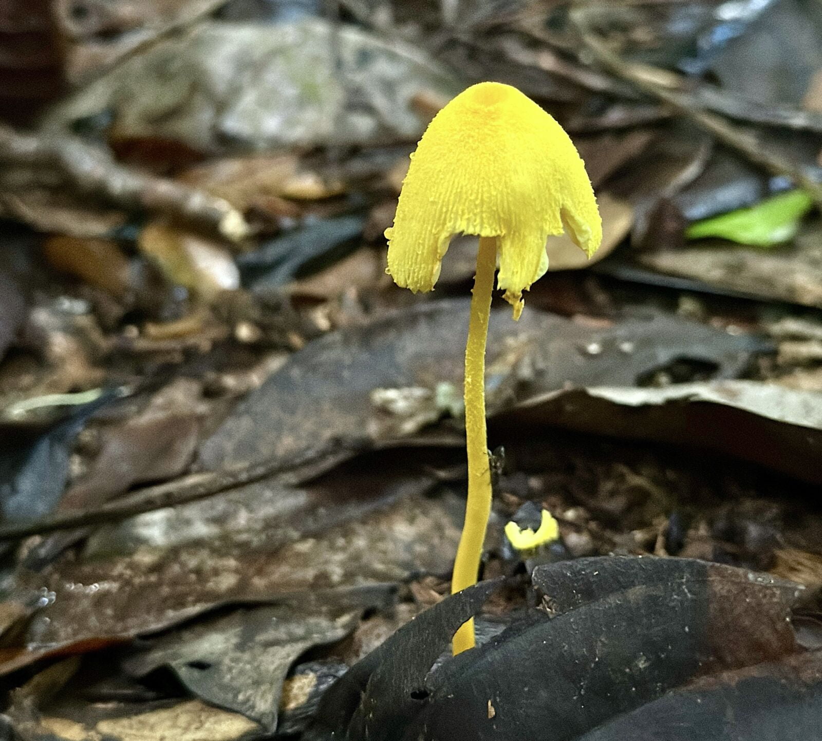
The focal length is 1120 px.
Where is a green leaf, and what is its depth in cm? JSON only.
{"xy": [757, 221], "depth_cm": 18.8}
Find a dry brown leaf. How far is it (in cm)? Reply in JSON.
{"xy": [190, 259], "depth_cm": 21.5}
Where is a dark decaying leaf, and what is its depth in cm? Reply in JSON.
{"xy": [438, 357], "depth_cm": 17.2}
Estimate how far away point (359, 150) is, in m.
0.253
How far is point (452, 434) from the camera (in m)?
0.156
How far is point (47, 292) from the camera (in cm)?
21.1
